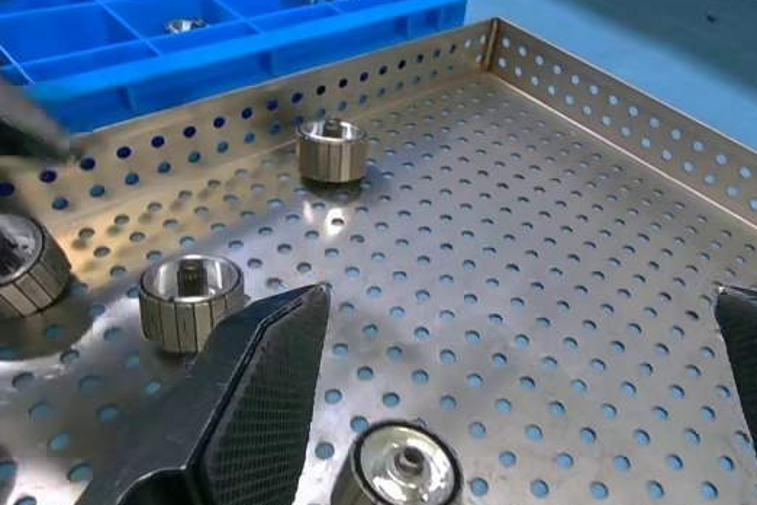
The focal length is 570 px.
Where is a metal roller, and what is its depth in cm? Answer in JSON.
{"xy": [189, 292], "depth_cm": 20.4}
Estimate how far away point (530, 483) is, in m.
0.20
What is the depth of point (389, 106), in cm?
36.3
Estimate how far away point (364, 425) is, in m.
0.21
